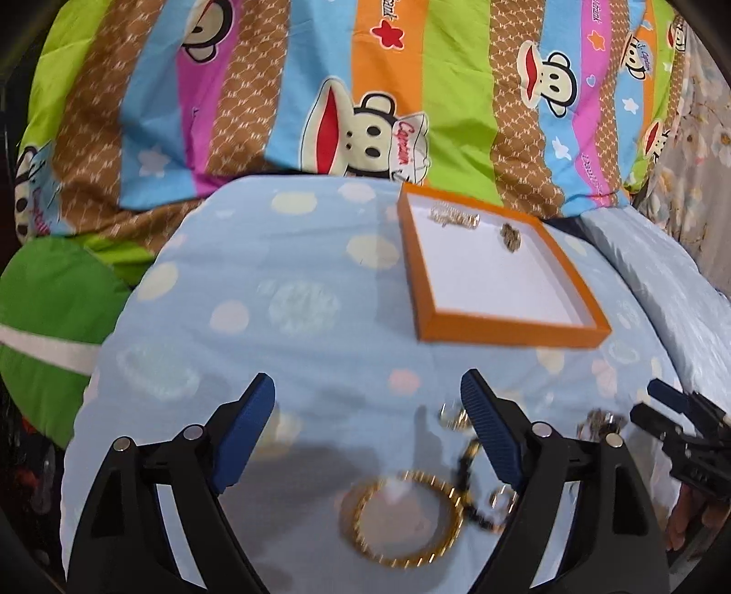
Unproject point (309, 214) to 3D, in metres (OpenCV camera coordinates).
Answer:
(-0.059, -0.088, 0.288)

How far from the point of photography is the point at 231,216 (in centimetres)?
26.6

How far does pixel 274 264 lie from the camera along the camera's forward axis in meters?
0.228

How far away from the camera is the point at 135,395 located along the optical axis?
5.02 inches

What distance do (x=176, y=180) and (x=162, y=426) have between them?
0.427 meters

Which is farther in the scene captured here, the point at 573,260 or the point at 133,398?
the point at 573,260

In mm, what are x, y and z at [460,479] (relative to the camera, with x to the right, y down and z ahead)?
(55, 106, 131)

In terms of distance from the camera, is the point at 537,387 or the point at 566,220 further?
the point at 566,220

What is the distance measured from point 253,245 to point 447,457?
0.230m

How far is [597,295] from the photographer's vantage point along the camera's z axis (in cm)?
28.8

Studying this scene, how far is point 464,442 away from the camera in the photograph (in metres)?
0.149

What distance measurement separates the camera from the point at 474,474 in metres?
0.135

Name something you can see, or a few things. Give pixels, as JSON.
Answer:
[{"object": "gold bangle", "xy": [402, 519]}, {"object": "black bead bracelet", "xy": [466, 462]}]

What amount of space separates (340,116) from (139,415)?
433mm

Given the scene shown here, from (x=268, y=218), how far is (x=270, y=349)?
15.7 cm

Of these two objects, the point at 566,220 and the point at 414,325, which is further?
the point at 566,220

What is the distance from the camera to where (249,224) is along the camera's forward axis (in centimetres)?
26.1

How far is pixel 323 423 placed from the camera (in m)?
0.148
